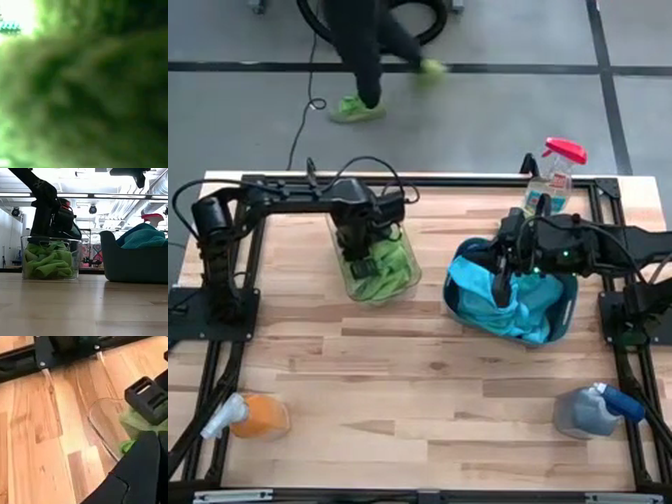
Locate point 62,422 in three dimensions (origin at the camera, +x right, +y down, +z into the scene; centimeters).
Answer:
(-3.2, 0.2, 55.1)

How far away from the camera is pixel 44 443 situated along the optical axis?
529 millimetres

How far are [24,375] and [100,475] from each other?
29.3cm

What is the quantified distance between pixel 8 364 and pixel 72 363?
0.126m

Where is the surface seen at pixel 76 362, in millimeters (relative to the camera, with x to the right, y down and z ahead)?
(-12, -113, 652)

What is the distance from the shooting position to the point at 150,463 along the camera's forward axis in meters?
0.080

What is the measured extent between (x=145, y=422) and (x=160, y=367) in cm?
24.0

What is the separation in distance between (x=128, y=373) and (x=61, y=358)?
0.137m

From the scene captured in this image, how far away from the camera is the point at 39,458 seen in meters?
0.512

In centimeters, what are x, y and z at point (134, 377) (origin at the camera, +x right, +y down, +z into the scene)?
(9.0, -7.5, 58.0)

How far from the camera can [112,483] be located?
71 millimetres

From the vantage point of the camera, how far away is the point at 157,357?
1.976 ft

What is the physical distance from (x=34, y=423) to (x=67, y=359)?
0.150 m

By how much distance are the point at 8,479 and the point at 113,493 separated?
0.453 m

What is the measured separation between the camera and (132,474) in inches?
2.91

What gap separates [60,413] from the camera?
56.5cm

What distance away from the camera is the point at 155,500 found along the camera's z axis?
0.064m

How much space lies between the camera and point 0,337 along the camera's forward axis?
789 millimetres
